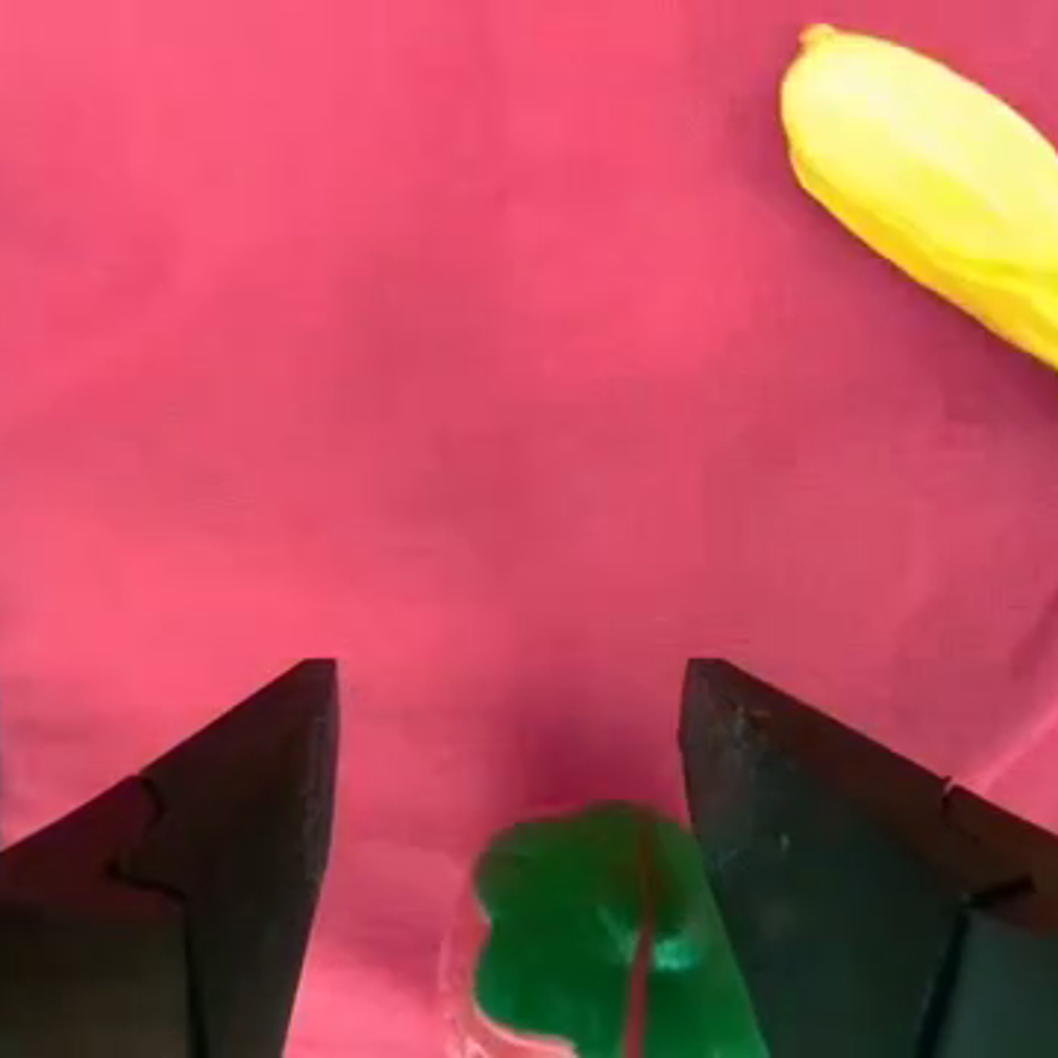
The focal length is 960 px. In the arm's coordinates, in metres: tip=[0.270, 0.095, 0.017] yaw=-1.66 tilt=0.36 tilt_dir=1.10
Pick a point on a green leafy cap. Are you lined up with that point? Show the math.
Green leafy cap: pixel (592, 938)
Spot straight below the gripper: (546, 662)
Offset right in the picture ≈ 0.012 m
Offset up in the picture ≈ -0.020 m
Picture right, in the arm's axes = (cos(yaw), sin(yaw)) = (cos(-1.66), sin(-1.66)) = (-0.089, -0.996)
Picture up, in the arm's axes = (-sin(yaw), cos(yaw)) = (0.996, -0.089)
Move = offset right · picture right + offset up · picture up = 0.012 · (-0.089, -0.996) + (-0.020) · (0.996, -0.089) = (-0.021, -0.010) m
New position = tip + move = (0.270, 0.095) + (-0.021, -0.010) = (0.249, 0.085) m
Length of the move = √((-0.021)² + (-0.010)²) = 0.023 m
Lined up (within 0.02 m)? 0.023 ≥ 0.02, so no
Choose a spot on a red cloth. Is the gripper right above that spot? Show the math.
Red cloth: pixel (360, 351)
Spot straight below the gripper: (546, 662)
Offset right in the picture ≈ -0.024 m
Offset up in the picture ≈ 0.040 m
Picture right, in the arm's axes = (cos(yaw), sin(yaw)) = (cos(-1.66), sin(-1.66)) = (-0.089, -0.996)
Picture up, in the arm's axes = (-sin(yaw), cos(yaw)) = (0.996, -0.089)
Move = offset right · picture right + offset up · picture up = -0.024 · (-0.089, -0.996) + 0.040 · (0.996, -0.089) = (0.042, 0.020) m
New position = tip + move = (0.270, 0.095) + (0.042, 0.020) = (0.312, 0.115) m
Length of the move = √(0.042² + 0.020²) = 0.047 m
Lined up (within 0.02 m)? 0.047 ≥ 0.02, so no
